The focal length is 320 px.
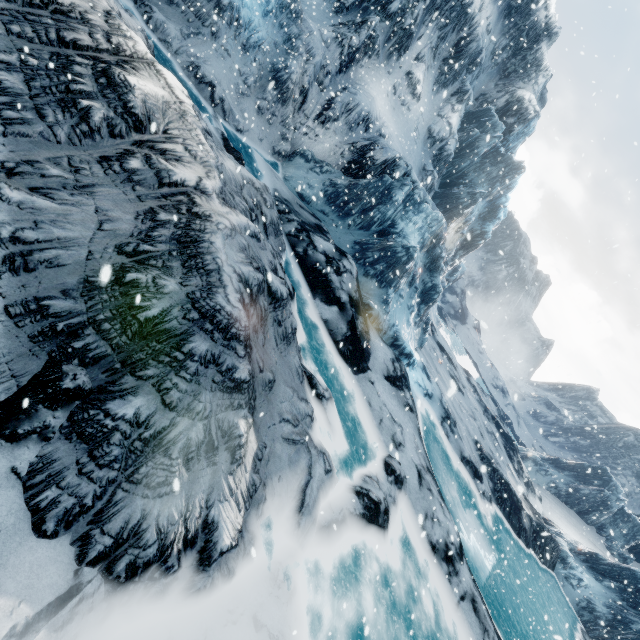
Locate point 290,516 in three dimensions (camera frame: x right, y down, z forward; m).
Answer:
(-0.50, 3.34, 5.44)

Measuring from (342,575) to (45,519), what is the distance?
208 inches

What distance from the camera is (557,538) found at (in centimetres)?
2392

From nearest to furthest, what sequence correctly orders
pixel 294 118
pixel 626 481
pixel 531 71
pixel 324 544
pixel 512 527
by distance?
pixel 324 544 < pixel 294 118 < pixel 512 527 < pixel 531 71 < pixel 626 481

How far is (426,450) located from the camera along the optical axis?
1297 centimetres

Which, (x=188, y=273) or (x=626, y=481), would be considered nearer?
(x=188, y=273)

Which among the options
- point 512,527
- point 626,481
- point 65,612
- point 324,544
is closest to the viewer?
point 65,612

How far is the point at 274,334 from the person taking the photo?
21.4 ft

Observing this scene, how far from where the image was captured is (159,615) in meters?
3.49

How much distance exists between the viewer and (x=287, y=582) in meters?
4.77

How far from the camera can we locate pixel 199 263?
448 centimetres

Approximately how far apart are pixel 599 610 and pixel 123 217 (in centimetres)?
3468

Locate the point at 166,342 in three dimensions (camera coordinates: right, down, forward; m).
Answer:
(-1.86, 0.27, 3.87)

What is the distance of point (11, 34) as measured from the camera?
4.69 m

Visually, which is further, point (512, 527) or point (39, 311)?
point (512, 527)

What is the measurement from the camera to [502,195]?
107 ft

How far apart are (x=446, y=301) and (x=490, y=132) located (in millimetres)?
36741

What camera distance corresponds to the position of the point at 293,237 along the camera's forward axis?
38.1 feet

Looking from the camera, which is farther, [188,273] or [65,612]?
[188,273]

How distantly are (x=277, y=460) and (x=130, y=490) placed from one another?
8.79ft

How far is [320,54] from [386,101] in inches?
324

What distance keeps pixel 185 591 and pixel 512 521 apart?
21168mm

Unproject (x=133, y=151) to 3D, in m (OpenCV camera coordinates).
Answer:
(-2.95, -2.67, 5.06)
